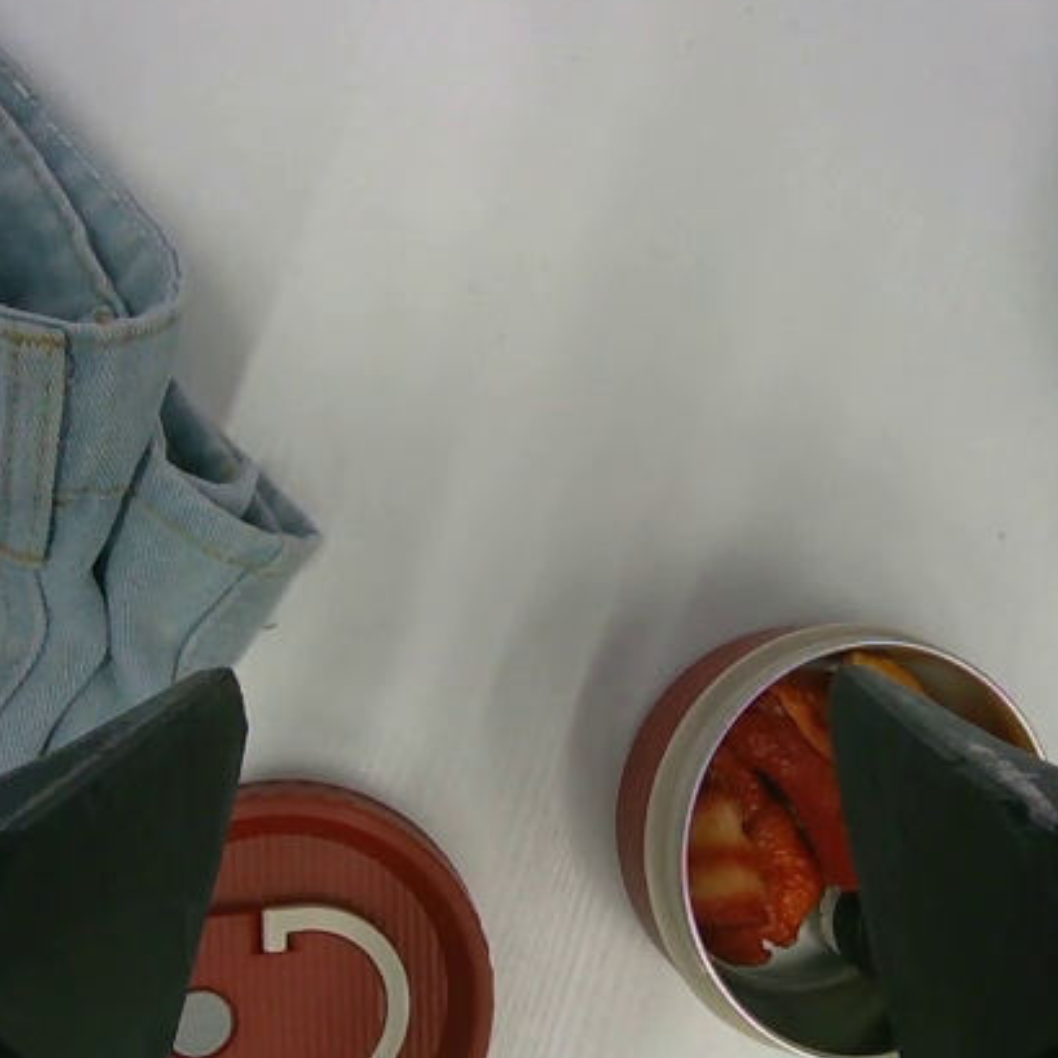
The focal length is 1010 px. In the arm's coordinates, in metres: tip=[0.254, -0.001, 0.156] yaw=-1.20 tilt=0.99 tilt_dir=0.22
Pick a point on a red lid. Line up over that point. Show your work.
Red lid: at (332, 1041)
Going straight down, the gripper lands at: (426, 673)
Offset right in the image ~ -0.026 m
Offset up in the image ~ -0.094 m
Image right, in the arm's axes = (cos(yaw), sin(yaw)) = (cos(-1.20), sin(-1.20)) = (0.362, -0.932)
Image up, in the arm's axes = (-sin(yaw), cos(yaw)) = (0.932, 0.362)
Move = offset right * image right + offset up * image up = -0.026 * (0.362, -0.932) + (-0.094) * (0.932, 0.362) = (-0.097, -0.010) m
New position = tip + move = (0.254, -0.001) + (-0.097, -0.010) = (0.157, -0.011) m
Distance to move = sqrt((-0.097)**2 + (-0.010)**2) = 0.098 m
Lined up before the move (within 0.02 m)? 0.098 >= 0.02, so no
